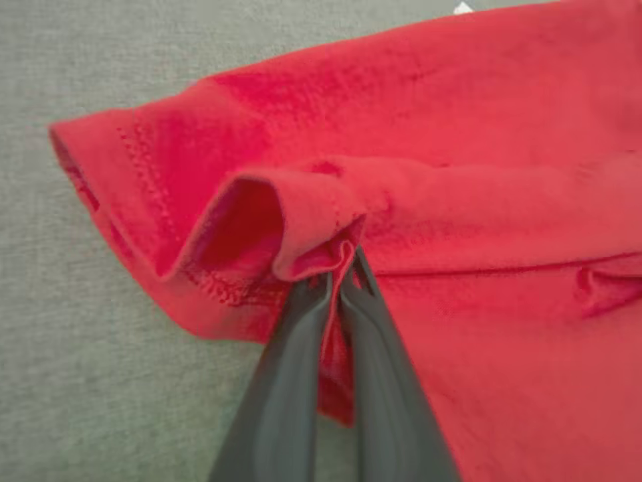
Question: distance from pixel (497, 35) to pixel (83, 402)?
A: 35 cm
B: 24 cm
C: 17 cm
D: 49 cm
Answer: B

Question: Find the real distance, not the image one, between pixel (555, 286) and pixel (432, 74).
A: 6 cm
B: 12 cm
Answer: B

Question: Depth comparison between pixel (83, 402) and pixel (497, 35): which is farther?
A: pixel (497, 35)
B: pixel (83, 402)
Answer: A

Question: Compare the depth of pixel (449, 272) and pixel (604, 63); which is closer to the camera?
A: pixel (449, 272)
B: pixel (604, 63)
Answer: A

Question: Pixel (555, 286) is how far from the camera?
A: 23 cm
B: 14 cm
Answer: B

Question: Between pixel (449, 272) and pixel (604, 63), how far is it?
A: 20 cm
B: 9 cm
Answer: A

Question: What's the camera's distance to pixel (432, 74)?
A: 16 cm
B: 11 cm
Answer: A

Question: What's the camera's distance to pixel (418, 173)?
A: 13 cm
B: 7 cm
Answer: A

